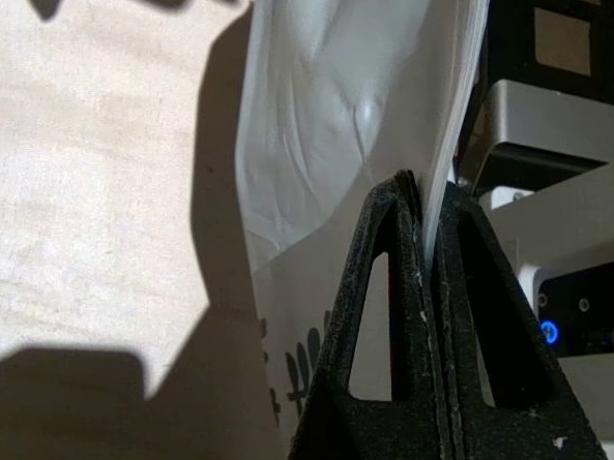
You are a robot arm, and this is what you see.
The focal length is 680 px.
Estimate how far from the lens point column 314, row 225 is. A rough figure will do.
It's about 0.16m away.

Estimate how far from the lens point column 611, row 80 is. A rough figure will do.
It's about 0.53m away.

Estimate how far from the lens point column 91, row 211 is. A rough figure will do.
It's about 0.24m away.

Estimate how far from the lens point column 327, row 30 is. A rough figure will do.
It's about 0.15m away.

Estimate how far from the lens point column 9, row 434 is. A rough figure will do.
It's about 0.22m away.

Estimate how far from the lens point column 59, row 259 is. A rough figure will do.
It's about 0.24m away.

